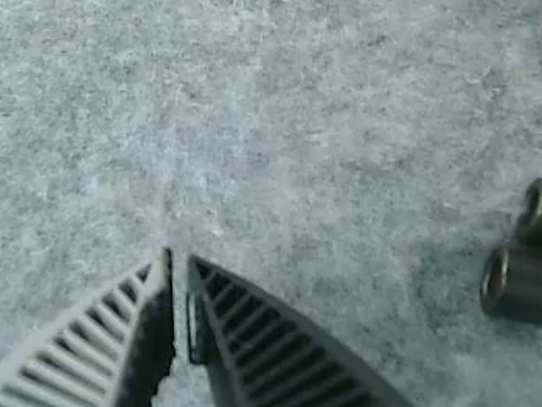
camera range to the spot at pixel 308,90 ... 23.6 centimetres.
distance from camera to the spot at pixel 409,199 ... 22.0 centimetres.
closer to camera (the spot at pixel 264,302 vs the spot at pixel 283,232) ... The spot at pixel 264,302.
real distance the spot at pixel 283,232 to the spot at pixel 232,294 ... 9.8 centimetres.
far object the spot at pixel 232,294 vs the spot at pixel 427,281 ... The spot at pixel 427,281.
the spot at pixel 362,302 z distance from camera ... 20.8 centimetres.
